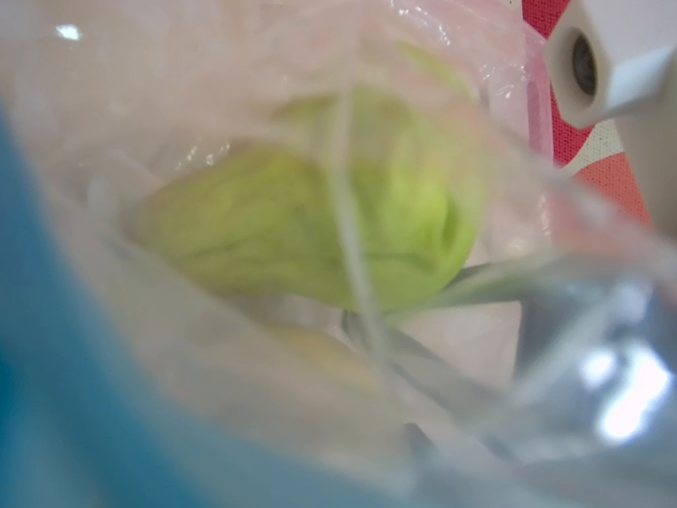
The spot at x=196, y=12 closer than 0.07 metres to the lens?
no

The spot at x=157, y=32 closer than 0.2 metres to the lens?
yes

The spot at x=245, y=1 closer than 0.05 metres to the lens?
no

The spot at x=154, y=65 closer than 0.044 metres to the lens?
no

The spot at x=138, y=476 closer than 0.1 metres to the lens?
yes

